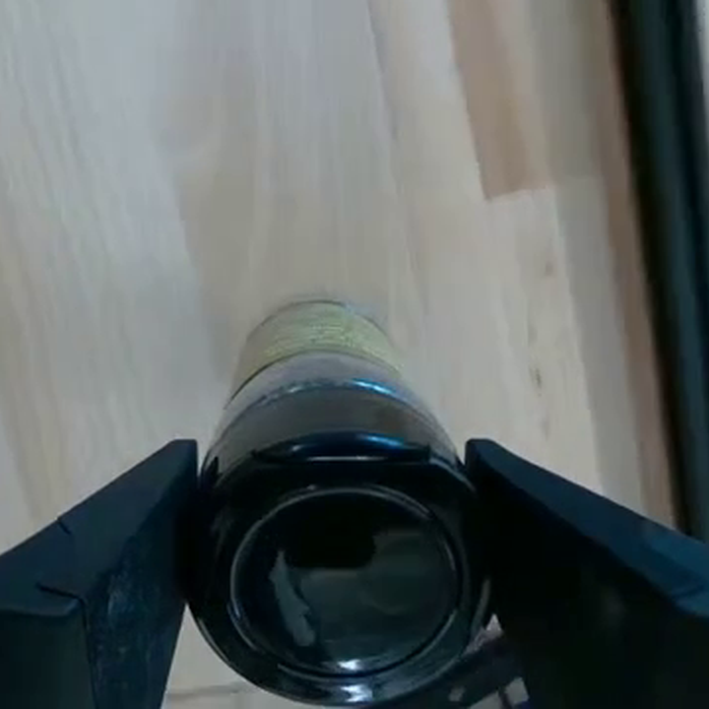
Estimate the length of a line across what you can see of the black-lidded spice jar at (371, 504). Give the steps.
Real size ≈ 3.8 cm
Opposite edges: (195, 504), (475, 504)
Size in pixels = 475 - 195 = 280 px
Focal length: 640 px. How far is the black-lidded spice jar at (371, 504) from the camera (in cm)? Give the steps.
Distance = focal length × real size / size in pixels = 640 × 3.8 / 280 = 8.7 cm
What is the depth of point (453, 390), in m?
0.264
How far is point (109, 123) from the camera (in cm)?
20.4
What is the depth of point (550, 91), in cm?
23.4
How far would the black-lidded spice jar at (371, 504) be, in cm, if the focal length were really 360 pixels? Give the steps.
Distance = focal length × real size / size in pixels = 360 × 3.8 / 280 = 4.9 cm
